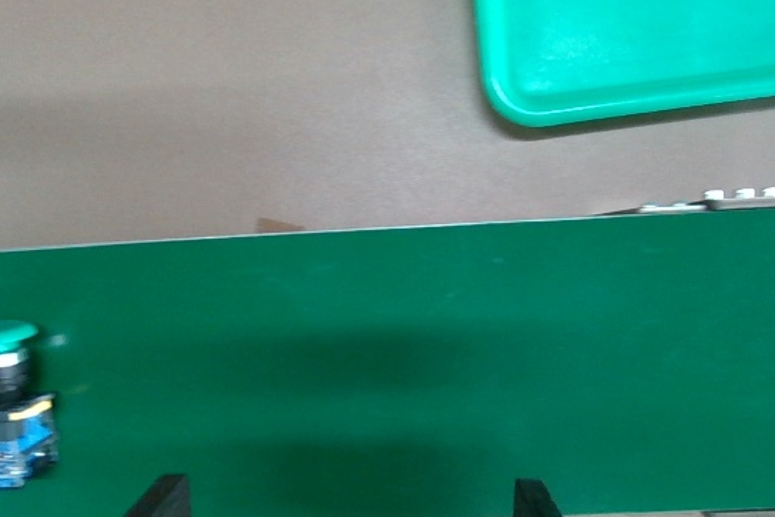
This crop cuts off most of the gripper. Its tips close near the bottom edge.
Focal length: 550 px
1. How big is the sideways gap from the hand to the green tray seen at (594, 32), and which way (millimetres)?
right: 129 millimetres
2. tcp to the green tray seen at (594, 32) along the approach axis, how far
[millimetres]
roughly 177 millimetres
